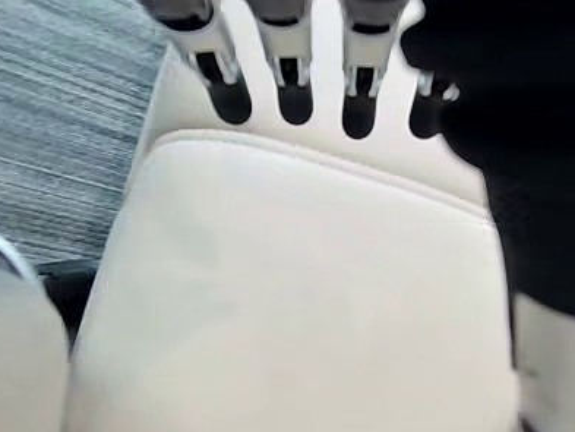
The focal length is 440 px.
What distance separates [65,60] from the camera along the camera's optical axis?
23.19 inches

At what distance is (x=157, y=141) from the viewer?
278 mm

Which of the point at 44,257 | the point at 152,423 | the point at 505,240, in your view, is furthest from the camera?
the point at 44,257

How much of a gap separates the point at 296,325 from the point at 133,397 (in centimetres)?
8.5

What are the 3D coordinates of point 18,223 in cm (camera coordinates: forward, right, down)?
(54.2, -29.4, 0.8)

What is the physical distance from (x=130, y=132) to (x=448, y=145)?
588 mm

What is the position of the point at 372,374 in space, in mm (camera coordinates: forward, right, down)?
(248, 49, 90)

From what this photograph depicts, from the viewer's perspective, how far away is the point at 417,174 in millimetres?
285

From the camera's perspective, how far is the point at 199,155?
0.262 m

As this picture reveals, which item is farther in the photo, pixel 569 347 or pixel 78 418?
pixel 78 418

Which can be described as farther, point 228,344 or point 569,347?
point 228,344

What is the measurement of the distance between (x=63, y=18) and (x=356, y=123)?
57.6 centimetres

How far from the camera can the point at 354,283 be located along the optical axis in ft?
0.838

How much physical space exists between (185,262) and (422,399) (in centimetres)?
15.8

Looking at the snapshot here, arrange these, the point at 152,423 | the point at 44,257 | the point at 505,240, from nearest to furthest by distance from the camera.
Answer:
the point at 505,240, the point at 152,423, the point at 44,257

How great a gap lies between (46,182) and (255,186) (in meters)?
0.398

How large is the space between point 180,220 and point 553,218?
219mm

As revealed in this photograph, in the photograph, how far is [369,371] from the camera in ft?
0.815

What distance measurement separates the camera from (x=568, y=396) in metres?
0.071

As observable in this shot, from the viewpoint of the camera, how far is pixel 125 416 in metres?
0.231

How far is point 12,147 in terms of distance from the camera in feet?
1.817

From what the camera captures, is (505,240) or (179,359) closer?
(505,240)

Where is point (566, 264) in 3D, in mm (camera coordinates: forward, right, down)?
(58, 40, 7)
